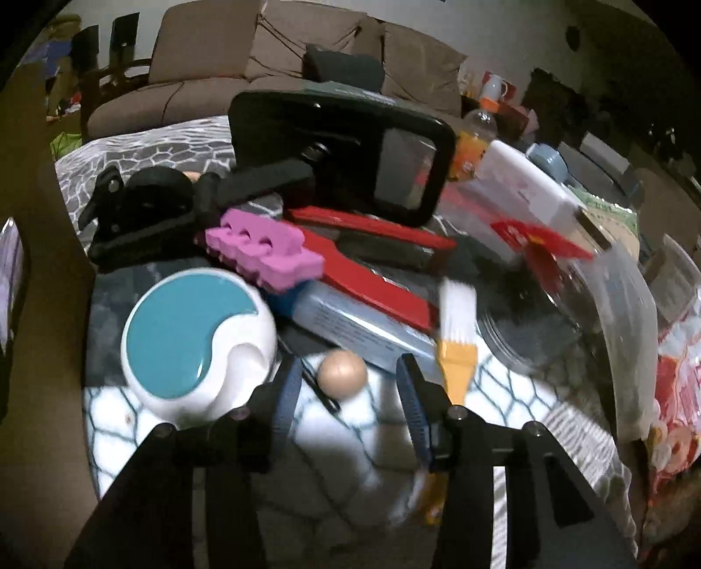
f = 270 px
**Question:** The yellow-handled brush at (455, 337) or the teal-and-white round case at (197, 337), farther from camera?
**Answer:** The yellow-handled brush

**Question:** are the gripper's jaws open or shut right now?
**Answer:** The jaws are open, with a gap between the two fingertips.

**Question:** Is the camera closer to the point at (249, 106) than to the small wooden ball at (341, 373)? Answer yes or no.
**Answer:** No

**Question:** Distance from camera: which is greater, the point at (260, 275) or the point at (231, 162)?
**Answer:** The point at (231, 162)

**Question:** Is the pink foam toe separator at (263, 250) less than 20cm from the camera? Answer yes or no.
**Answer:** Yes

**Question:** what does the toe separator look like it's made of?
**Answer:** It looks like it's made of soft foam.

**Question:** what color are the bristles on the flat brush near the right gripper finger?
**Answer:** The bristles are white.

